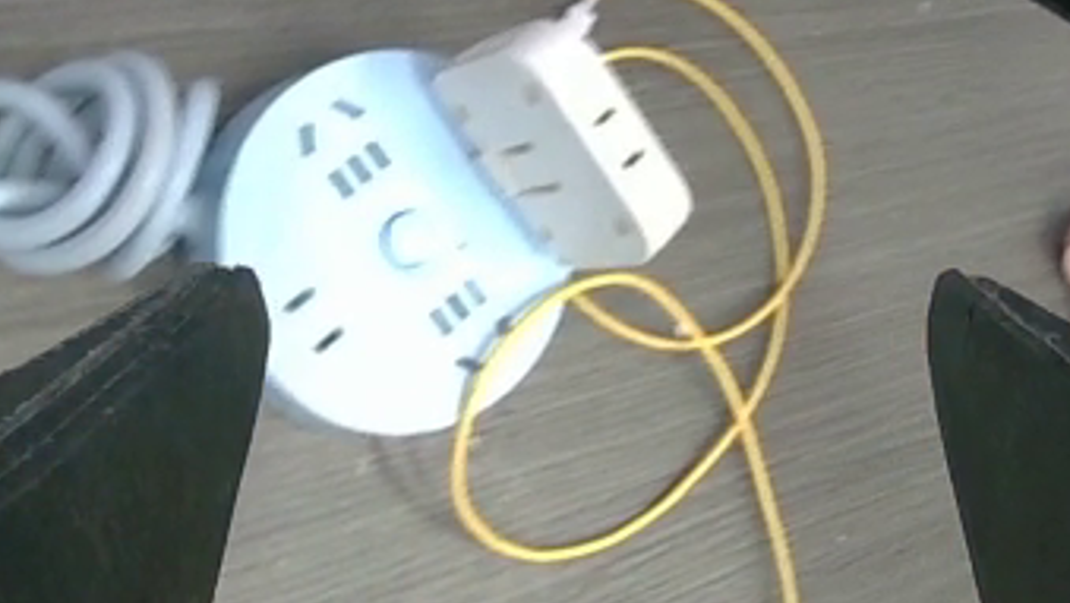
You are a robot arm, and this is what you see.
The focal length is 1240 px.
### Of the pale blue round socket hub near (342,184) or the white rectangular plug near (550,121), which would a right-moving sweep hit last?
the white rectangular plug

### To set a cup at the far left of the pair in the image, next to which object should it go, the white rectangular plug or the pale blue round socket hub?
the pale blue round socket hub

